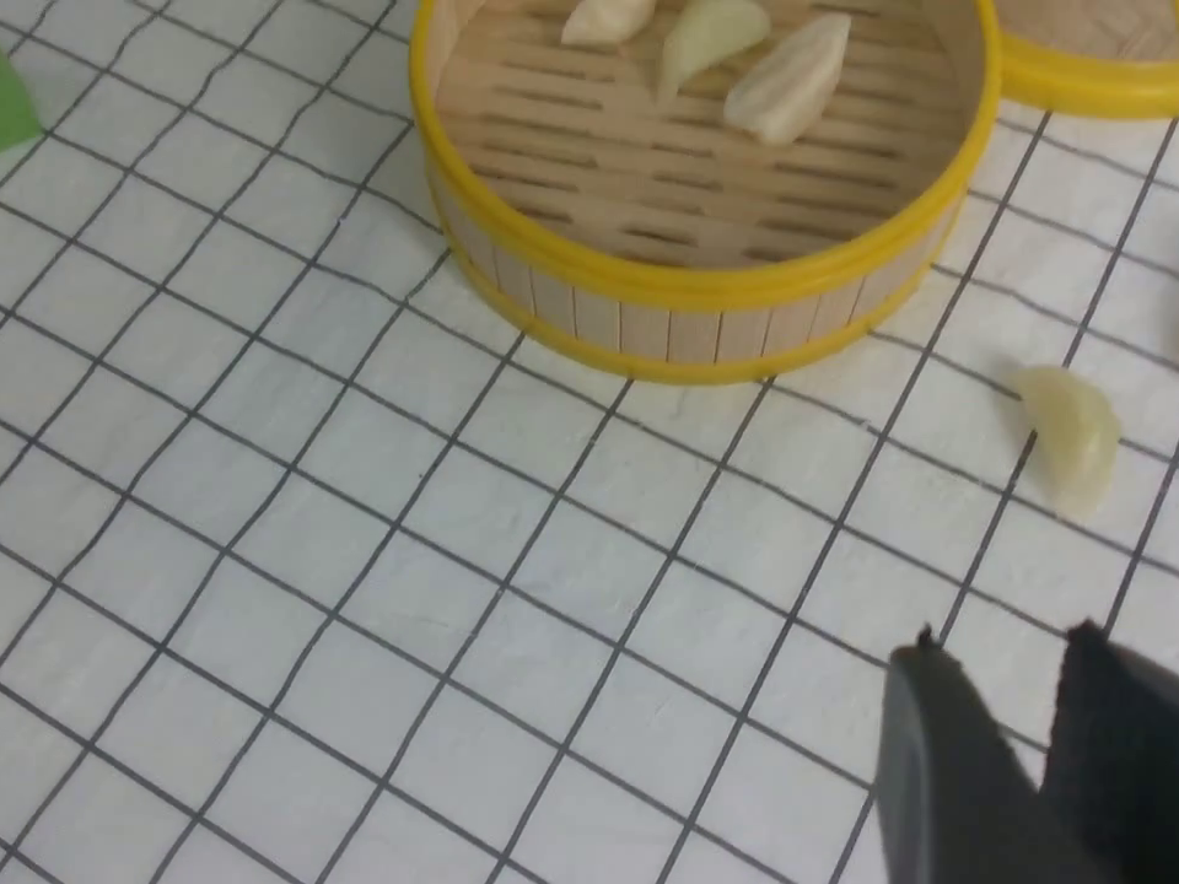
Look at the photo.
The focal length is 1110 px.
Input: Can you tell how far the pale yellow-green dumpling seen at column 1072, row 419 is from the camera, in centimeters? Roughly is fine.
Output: I'd estimate 40 cm.
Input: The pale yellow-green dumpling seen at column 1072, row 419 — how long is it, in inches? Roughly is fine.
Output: Best guess, 2 in.
